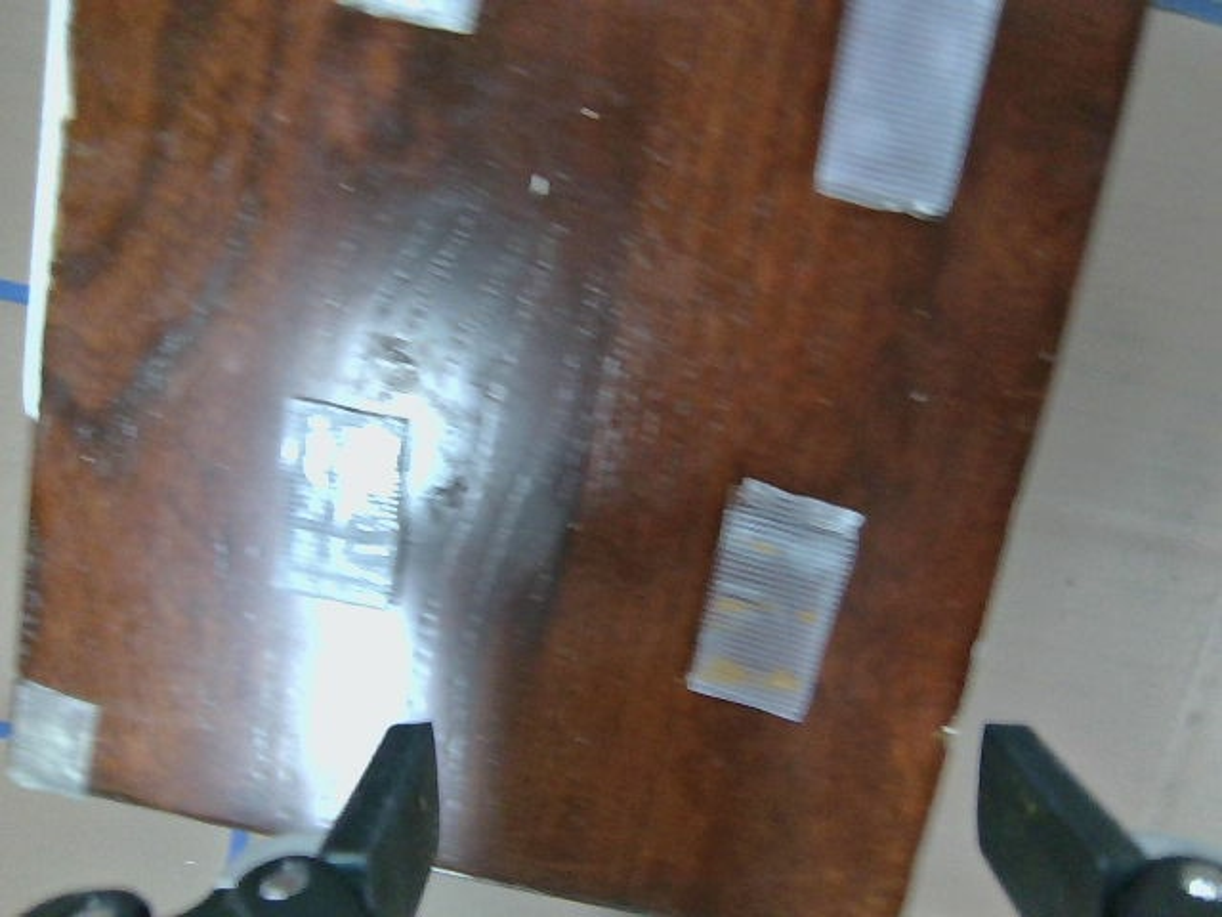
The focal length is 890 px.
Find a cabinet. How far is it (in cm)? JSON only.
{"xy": [556, 383], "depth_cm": 22.8}
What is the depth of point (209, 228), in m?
0.222
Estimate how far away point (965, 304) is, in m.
0.225
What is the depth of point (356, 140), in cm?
21.9
